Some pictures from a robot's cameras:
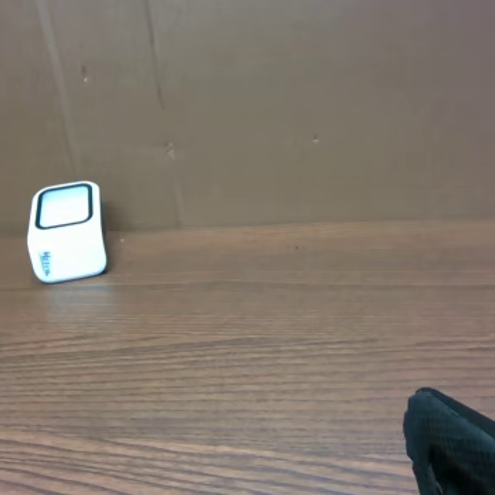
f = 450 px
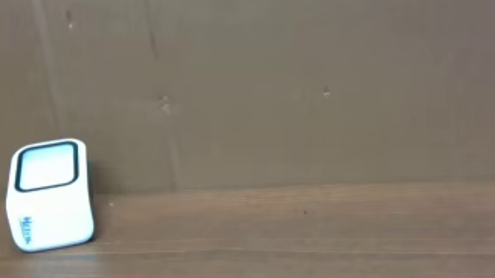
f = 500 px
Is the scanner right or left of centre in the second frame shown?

left

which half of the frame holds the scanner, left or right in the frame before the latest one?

left

